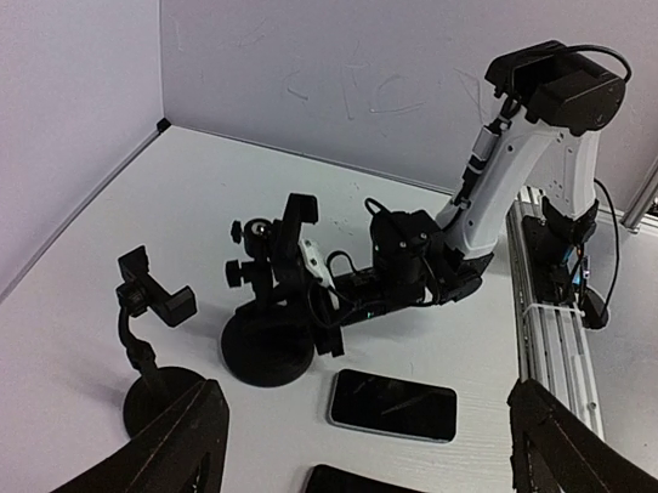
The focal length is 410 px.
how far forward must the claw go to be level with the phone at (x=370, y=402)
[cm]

22.6

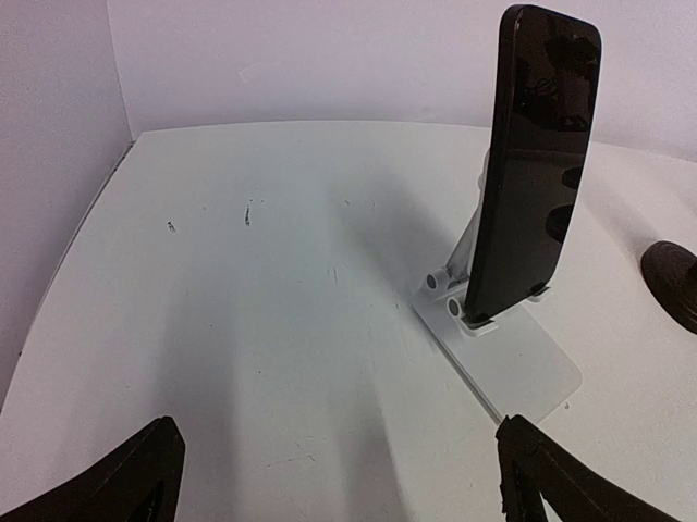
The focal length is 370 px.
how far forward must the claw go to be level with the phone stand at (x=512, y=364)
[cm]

8.8

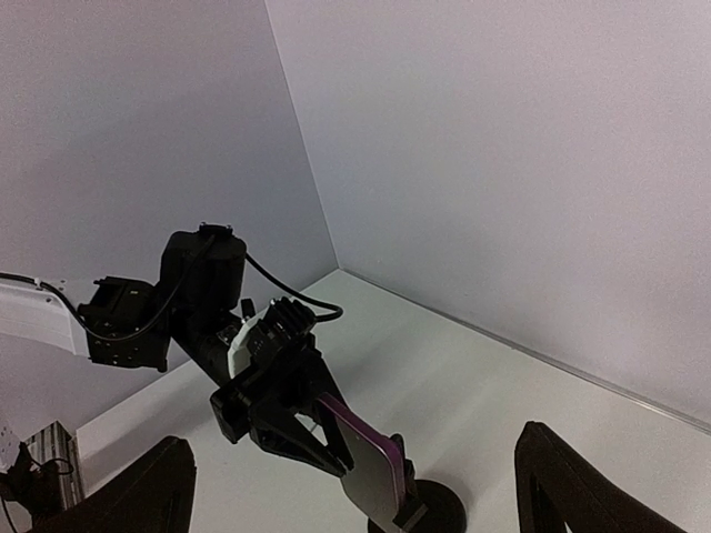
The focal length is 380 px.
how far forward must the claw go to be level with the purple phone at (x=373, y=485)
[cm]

7.8

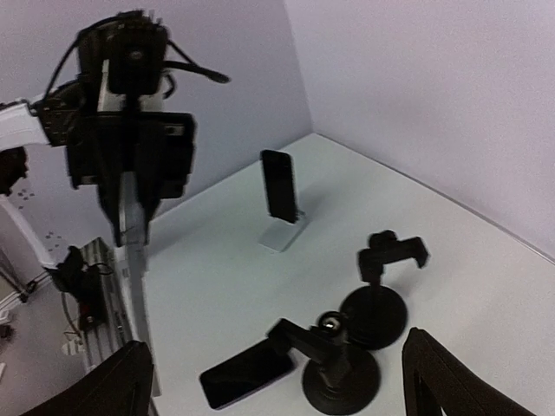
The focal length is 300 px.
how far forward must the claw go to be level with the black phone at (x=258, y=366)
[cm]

20.3

